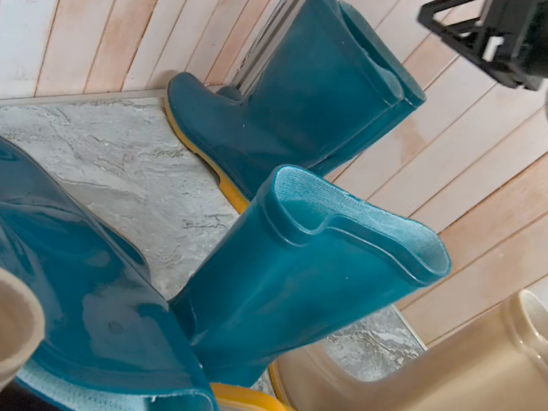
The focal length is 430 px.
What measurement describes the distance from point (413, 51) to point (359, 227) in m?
0.55

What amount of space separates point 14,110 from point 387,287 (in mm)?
441

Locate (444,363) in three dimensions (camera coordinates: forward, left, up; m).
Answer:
(0.363, -0.139, -0.120)

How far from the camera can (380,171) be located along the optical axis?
0.77 m

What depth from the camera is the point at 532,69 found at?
33.4cm

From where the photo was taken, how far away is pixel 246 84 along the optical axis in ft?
2.65

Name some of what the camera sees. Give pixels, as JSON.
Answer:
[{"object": "loose teal boot", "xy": [67, 265]}]

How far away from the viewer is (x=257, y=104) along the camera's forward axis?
594mm

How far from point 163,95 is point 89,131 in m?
0.16

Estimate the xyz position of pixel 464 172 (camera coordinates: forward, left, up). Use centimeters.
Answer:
(70.1, -30.3, 5.0)

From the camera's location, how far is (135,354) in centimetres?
21.0

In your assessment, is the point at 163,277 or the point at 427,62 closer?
the point at 163,277

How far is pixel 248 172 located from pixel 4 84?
30.9 cm

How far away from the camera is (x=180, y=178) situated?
0.58 m

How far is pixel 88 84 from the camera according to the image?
574 millimetres

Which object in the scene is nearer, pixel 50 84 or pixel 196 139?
pixel 50 84

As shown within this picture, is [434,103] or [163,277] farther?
[434,103]

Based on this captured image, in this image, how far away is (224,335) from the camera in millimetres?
287
